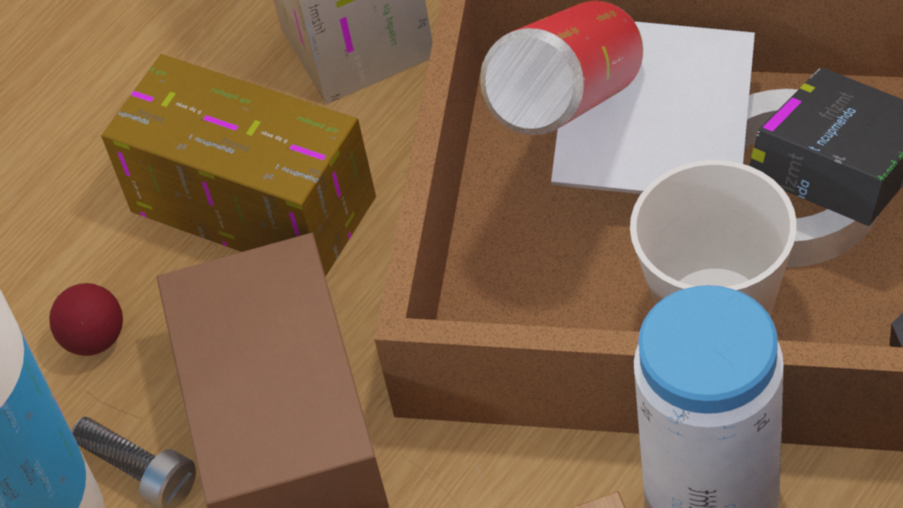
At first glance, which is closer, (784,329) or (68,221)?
(784,329)

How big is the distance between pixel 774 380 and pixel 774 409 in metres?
0.017

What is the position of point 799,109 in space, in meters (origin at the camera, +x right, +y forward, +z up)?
(0.184, 1.116, 0.077)

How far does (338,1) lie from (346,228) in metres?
0.129

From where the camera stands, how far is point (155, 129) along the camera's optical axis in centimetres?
116.0

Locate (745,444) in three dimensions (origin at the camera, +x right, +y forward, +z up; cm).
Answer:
(13.4, 96.6, -8.7)

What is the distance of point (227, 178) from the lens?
3.722 ft

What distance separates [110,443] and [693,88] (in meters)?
0.370

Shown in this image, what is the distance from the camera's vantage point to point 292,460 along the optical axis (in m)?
1.049

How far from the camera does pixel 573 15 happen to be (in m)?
1.090

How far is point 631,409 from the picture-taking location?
1.078m

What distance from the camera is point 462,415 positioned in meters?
1.108

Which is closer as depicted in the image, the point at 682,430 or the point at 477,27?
the point at 682,430

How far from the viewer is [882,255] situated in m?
1.141

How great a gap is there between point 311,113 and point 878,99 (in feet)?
1.007

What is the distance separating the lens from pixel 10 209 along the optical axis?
4.042 ft

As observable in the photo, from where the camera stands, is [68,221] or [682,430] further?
[68,221]
